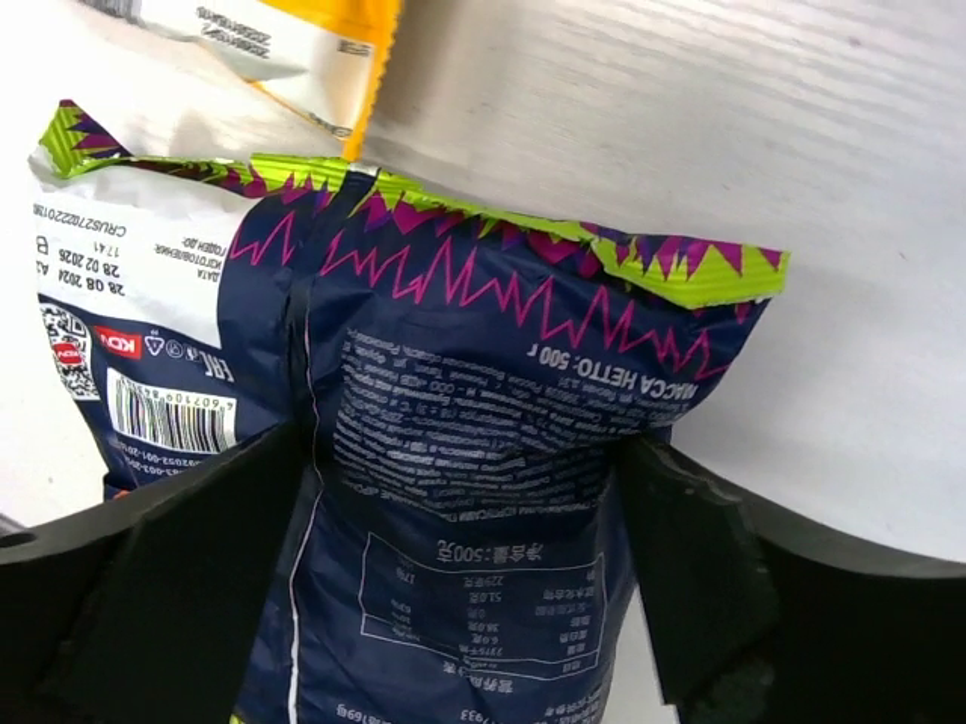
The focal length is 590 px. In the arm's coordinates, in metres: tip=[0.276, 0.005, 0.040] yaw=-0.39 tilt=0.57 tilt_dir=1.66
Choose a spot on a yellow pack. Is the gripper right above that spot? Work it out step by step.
Yellow pack: at (317, 53)
Spot straight below the gripper: (458, 436)
Offset right in the image ≈ -0.033 m
Offset up in the image ≈ 0.087 m
Image right, in the arm's axes = (cos(yaw), sin(yaw)) = (cos(-0.39), sin(-0.39)) = (0.925, -0.380)
Image up, in the arm's axes = (-sin(yaw), cos(yaw)) = (0.380, 0.925)
Move = offset right × image right + offset up × image up = -0.033 × (0.925, -0.380) + 0.087 × (0.380, 0.925) = (0.003, 0.093) m
Target = tip + move = (0.276, 0.005) + (0.003, 0.093) = (0.279, 0.098) m
Length of the move = √(0.003² + 0.093²) = 0.093 m
Lined up (within 0.02 m)? 0.093 ≥ 0.02, so no
